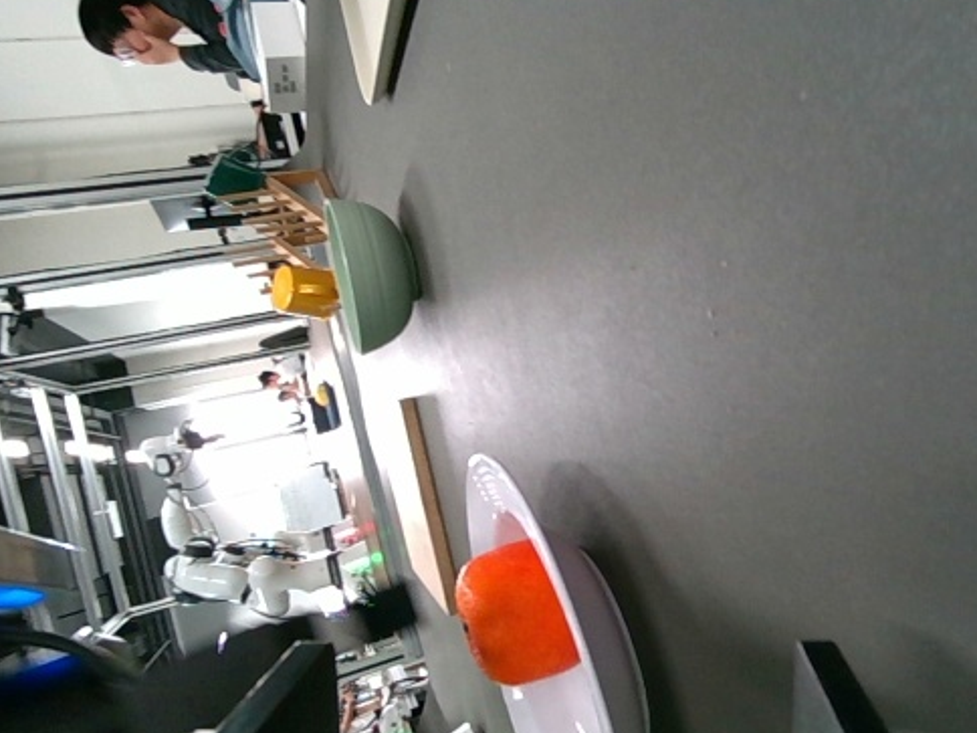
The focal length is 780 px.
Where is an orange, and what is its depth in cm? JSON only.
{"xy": [513, 620], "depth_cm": 35.5}
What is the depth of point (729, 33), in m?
0.183
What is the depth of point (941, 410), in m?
0.147
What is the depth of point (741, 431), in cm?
21.6
